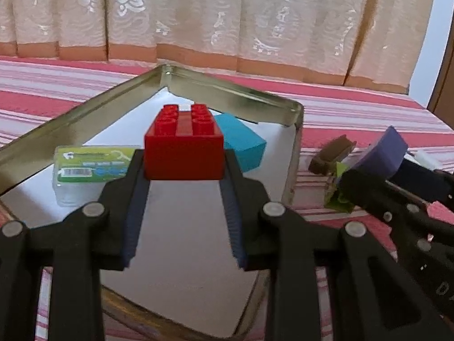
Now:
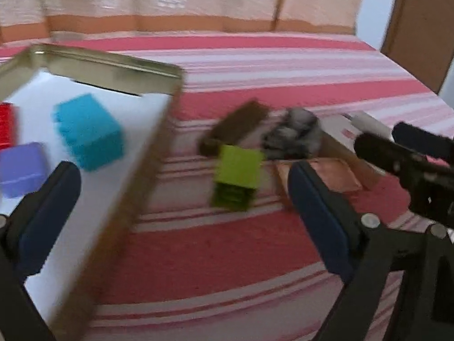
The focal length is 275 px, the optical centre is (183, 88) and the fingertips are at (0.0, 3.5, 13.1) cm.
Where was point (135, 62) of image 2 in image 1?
[260, 95]
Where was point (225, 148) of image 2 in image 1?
[337, 167]
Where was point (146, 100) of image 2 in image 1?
[262, 127]
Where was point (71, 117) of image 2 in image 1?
[222, 127]
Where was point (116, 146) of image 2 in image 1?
[258, 156]
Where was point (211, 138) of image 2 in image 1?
[321, 160]
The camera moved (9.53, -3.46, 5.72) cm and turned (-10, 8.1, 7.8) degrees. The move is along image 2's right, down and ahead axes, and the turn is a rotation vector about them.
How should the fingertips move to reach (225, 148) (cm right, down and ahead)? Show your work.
Match in image 1: (337, 167)
Lens distortion: too large to triangulate
Depth ≈ 20.9 cm
Right of the camera = (x - centre x) × depth / focal length = (225 - 183) × 20.9 / 275 = 3.2 cm
Down from the camera = (y - centre y) × depth / focal length = (148 - 88) × 20.9 / 275 = 4.6 cm
Offset = (right, down, depth) - fingertips = (3.2, 4.6, 20.9) - (0.0, 3.5, 13.1) = (3.2, 1.1, 7.8) cm
Between the fingers? no
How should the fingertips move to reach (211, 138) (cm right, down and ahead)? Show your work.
Match in image 1: (321, 160)
Lens distortion: too large to triangulate
Depth ≈ 24.1 cm
Right of the camera = (x - centre x) × depth / focal length = (211 - 183) × 24.1 / 275 = 2.5 cm
Down from the camera = (y - centre y) × depth / focal length = (138 - 88) × 24.1 / 275 = 4.4 cm
Offset = (right, down, depth) - fingertips = (2.5, 4.4, 24.1) - (0.0, 3.5, 13.1) = (2.5, 0.9, 11.0) cm
Between the fingers? no
